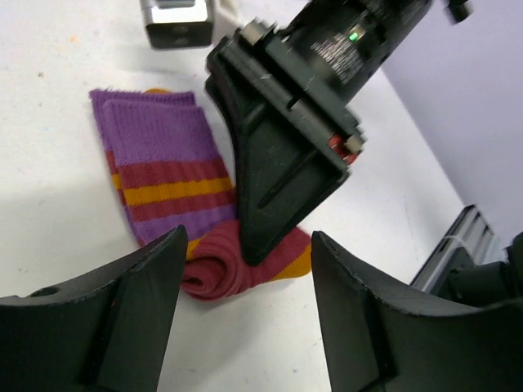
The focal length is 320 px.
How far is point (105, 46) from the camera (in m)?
0.242
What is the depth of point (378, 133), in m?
0.490
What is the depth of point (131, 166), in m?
0.199
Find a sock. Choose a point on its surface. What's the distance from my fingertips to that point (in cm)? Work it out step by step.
Where the fingertips would meet: pixel (247, 236), depth ≈ 14.9 cm
Sock: pixel (172, 180), depth ≈ 21.1 cm
Forward = object depth - fingertip depth = 21.1 - 14.9 = 6.2 cm
Right of the fingertips ≈ -5.2 cm
Down from the fingertips ≈ -3.0 cm
Distance = √(forward² + right² + down²) = √(6.2² + (-5.2)² + (-3.0)²) = 8.6 cm
